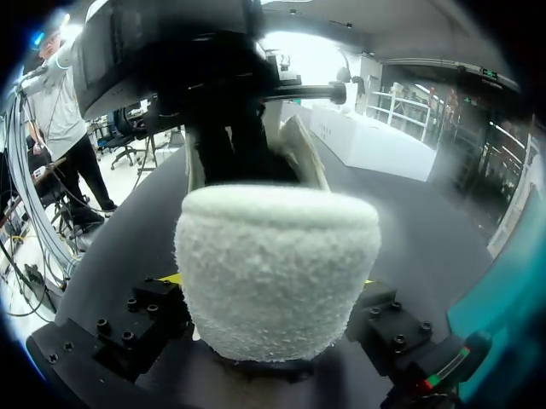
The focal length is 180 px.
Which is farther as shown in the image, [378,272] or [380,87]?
[380,87]

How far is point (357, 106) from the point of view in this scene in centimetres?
375.4

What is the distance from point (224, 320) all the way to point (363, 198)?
0.261 metres

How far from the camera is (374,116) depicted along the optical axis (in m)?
3.690

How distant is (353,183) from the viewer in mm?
291

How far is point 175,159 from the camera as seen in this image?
1.078ft

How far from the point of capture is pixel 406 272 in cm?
14.0

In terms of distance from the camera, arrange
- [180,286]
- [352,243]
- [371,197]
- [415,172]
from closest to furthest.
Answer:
[352,243]
[180,286]
[371,197]
[415,172]

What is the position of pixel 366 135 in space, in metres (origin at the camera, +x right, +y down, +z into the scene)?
(0.204, -0.145, 0.310)

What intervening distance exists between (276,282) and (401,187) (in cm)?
39.2

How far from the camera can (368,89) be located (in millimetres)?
3440

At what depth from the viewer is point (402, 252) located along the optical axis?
16.3cm

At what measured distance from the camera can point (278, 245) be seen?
4.7cm

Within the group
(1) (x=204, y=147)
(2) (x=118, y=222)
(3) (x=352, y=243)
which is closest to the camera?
(3) (x=352, y=243)

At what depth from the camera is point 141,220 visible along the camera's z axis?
178 millimetres

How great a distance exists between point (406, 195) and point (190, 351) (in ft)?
1.307

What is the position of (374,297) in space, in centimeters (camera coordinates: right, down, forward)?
(4.7, 4.1, 6.1)

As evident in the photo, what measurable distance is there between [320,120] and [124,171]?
8.773 feet

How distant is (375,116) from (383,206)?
192.54 inches

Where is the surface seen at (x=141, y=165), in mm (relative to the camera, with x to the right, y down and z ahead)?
(-1826, -578, 2101)

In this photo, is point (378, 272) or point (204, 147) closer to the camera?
point (204, 147)

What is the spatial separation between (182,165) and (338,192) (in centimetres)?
27.5
